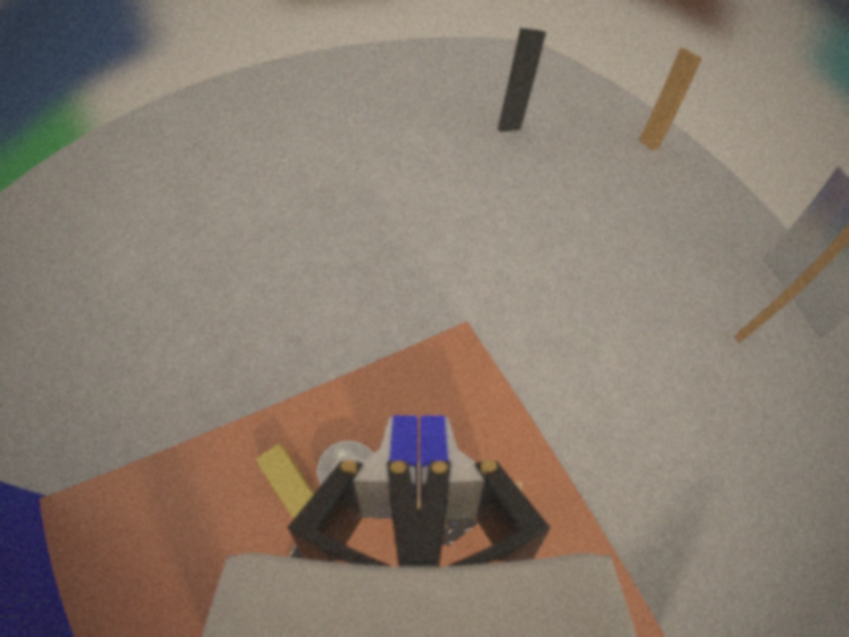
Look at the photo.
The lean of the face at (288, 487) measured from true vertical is 90 deg.
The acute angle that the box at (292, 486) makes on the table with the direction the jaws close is 50 deg.
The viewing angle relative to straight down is 32 deg.
